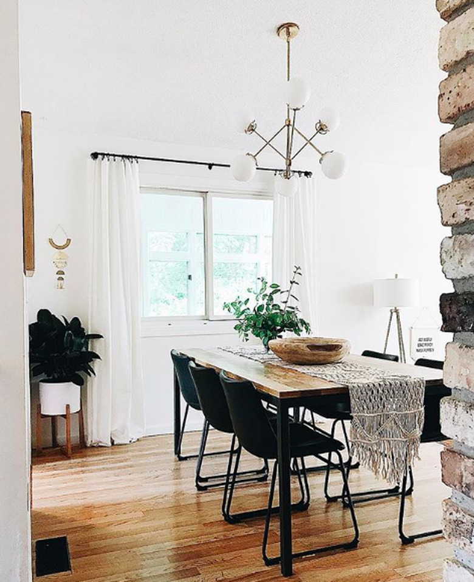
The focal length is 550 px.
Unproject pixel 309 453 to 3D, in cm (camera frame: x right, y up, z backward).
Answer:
(34, -77, -263)

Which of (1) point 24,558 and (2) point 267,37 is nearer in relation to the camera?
(1) point 24,558

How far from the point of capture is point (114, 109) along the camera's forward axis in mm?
4000

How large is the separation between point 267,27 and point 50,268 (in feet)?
8.38

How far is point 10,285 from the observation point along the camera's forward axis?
169 centimetres

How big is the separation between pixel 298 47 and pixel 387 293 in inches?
107

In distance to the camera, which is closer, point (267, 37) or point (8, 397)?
point (8, 397)

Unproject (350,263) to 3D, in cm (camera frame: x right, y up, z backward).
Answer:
(113, 27, -550)

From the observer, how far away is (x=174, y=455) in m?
4.09

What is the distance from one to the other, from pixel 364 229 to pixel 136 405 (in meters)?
2.80

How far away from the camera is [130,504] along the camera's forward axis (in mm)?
3154

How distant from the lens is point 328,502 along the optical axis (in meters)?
3.15

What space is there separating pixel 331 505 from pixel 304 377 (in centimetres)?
90

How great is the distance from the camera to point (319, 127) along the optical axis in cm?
299

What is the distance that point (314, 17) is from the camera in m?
2.74

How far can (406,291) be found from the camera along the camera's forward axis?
5098 millimetres

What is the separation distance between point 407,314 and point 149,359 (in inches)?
107

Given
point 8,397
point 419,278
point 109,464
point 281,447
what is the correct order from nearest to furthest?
point 8,397, point 281,447, point 109,464, point 419,278

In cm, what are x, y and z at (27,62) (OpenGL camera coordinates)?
(-121, 132, -319)

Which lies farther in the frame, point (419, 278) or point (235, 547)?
point (419, 278)

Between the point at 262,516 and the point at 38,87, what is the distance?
9.70 feet

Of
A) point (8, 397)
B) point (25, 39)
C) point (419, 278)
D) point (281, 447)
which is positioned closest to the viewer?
point (8, 397)

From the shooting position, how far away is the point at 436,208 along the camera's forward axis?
5.92 meters
